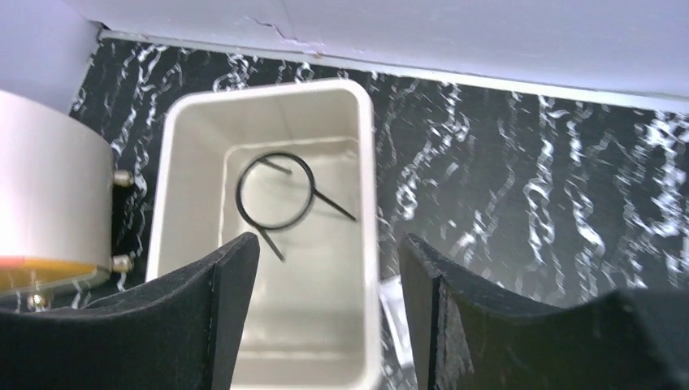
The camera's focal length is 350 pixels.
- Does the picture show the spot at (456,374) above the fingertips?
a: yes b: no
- b: no
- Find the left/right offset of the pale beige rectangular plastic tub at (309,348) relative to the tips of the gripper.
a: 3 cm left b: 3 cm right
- a: 3 cm left
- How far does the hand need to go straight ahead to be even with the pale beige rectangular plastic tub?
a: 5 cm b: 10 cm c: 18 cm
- a: 5 cm
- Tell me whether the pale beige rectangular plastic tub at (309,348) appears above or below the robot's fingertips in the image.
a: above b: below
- b: below
